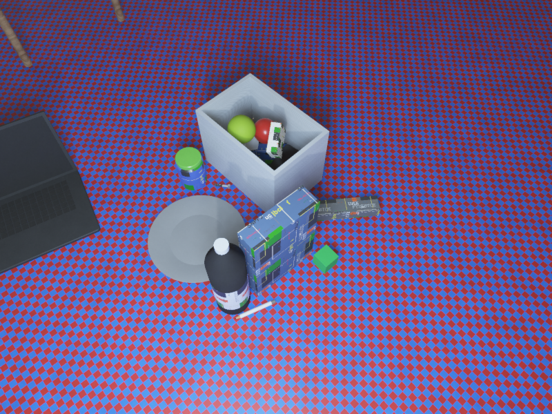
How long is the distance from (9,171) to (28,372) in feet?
1.812

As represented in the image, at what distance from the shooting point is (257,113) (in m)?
1.380

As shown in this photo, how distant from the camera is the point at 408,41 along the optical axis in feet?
5.526

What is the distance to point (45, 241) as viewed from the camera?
48.85 inches

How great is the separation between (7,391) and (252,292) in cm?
61.2

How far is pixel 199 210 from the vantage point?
51.08 inches

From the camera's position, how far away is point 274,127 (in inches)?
45.64

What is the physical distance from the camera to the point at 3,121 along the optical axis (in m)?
1.479

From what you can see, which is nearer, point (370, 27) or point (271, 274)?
point (271, 274)

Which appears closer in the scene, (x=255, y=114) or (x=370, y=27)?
(x=255, y=114)

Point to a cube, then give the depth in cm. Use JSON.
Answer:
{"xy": [325, 259], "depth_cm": 117.8}

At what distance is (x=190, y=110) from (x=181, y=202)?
0.371m

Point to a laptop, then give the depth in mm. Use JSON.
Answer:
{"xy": [38, 193], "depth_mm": 1319}

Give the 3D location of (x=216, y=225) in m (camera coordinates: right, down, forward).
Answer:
(-0.168, 0.053, 1.275)

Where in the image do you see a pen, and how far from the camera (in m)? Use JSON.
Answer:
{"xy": [256, 309], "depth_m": 1.145}

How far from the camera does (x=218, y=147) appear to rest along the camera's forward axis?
1.256 metres

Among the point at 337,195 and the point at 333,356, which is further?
the point at 337,195

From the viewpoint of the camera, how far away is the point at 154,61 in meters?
1.624

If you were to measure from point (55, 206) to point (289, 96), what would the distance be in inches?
31.80

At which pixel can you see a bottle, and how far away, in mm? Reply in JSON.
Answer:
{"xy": [228, 277], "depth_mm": 946}

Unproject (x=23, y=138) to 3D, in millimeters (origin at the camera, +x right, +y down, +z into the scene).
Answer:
(-684, -186, 1230)
